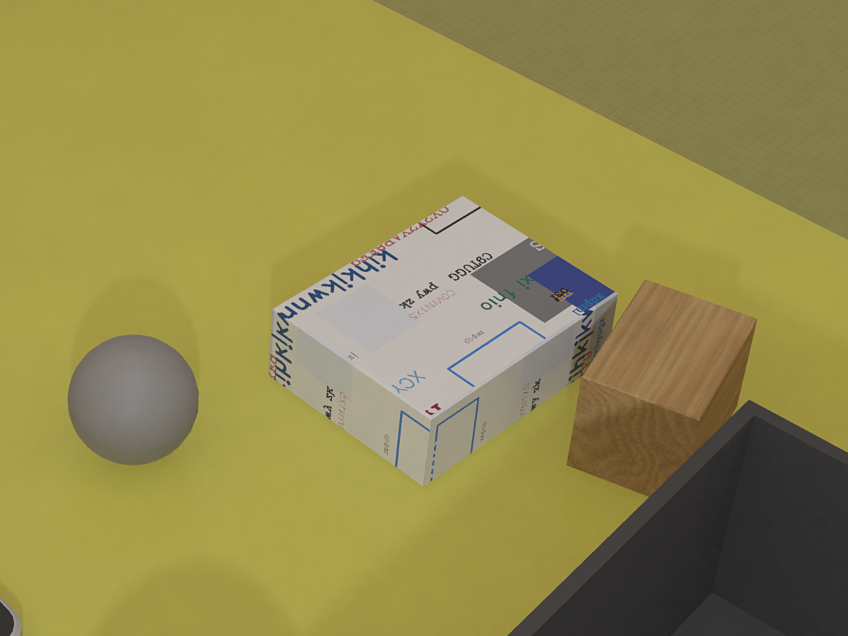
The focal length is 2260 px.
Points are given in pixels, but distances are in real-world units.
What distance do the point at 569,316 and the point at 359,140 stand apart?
149mm

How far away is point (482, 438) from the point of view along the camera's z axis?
713mm

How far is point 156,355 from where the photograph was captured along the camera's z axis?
2.225ft

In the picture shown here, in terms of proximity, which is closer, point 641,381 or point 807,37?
point 641,381

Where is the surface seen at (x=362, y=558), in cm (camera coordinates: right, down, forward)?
(-1.8, 7.2, 67.5)

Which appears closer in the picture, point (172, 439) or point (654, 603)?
point (654, 603)

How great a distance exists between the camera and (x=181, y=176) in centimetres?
81.0

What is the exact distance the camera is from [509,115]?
856 millimetres

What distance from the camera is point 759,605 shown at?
2.172 feet

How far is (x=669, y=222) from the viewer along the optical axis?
81.3cm

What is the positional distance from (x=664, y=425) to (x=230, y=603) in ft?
0.464

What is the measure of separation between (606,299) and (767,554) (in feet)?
0.383

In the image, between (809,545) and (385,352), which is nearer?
(809,545)

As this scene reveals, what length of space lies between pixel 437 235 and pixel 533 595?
138 millimetres

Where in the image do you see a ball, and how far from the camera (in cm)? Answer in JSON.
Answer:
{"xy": [133, 399], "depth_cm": 67.0}

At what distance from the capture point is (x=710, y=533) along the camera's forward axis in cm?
64.3

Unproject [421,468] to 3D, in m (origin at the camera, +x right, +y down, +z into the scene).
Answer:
(-0.001, 0.046, 0.695)

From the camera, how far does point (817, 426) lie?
0.736m

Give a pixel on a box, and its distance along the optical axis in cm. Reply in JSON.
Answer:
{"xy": [440, 338], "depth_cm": 70.9}
